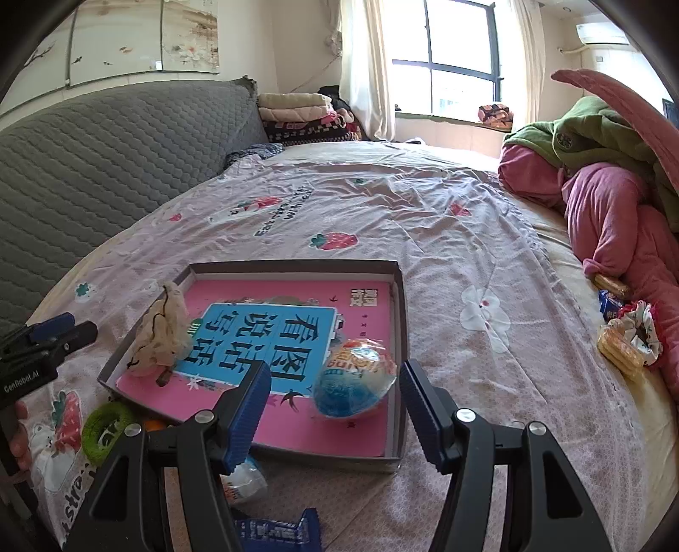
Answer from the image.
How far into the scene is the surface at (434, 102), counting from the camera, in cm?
237.6 cm.
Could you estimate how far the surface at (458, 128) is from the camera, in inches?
81.0 in.
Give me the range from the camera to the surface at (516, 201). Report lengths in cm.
56.6 cm.
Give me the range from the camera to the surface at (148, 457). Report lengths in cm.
5.3 cm.
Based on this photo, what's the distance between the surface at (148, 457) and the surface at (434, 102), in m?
3.607 m.
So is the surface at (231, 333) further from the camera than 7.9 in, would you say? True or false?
True.
